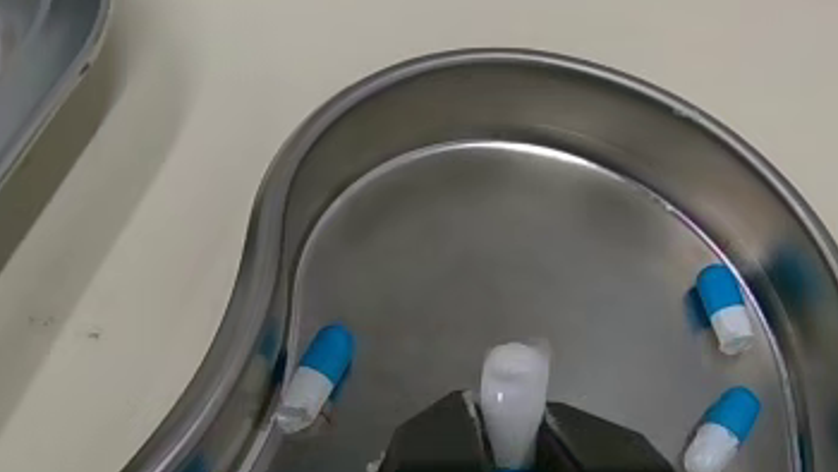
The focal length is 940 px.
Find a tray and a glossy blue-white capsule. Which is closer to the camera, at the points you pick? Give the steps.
Tray: pixel (472, 200), depth ≈ 19.0 cm
Glossy blue-white capsule: pixel (324, 365), depth ≈ 16.3 cm
Comparison: 16.3 < 19.0
Answer: glossy blue-white capsule
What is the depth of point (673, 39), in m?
0.224
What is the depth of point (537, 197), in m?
0.192
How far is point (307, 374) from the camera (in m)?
0.162
